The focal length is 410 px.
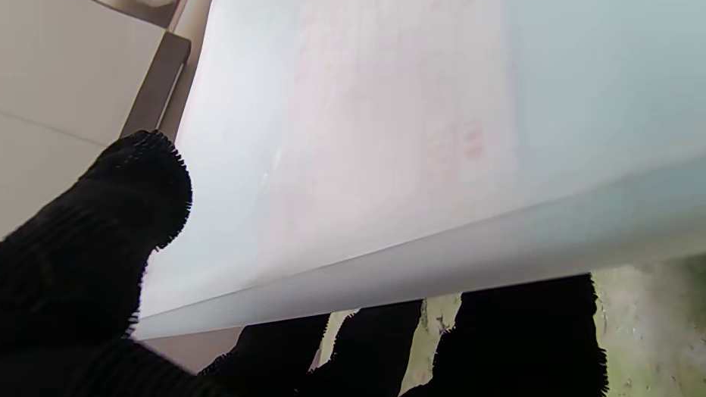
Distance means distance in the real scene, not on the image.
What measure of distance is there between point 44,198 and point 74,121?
0.409 ft

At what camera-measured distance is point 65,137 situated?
0.566 m

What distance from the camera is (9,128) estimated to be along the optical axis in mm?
538

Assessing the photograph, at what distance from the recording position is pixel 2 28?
1.864 ft

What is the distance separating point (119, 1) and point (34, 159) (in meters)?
0.299

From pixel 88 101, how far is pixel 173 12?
0.719 feet

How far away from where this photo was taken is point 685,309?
0.153m

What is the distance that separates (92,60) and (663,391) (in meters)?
0.743

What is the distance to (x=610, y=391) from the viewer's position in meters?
0.163

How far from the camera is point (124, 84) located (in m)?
0.623

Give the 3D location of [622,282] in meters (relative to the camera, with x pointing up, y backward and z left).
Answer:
(-0.034, -0.176, -0.106)

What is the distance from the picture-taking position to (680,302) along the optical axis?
0.508 feet

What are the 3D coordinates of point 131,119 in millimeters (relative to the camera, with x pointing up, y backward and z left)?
(124, -616, 347)

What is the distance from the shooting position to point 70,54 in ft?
1.964

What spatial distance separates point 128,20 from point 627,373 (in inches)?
30.10

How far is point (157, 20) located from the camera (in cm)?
67.7

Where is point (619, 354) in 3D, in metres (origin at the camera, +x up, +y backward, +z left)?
(-0.060, -0.166, -0.100)

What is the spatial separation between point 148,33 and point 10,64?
0.208 metres
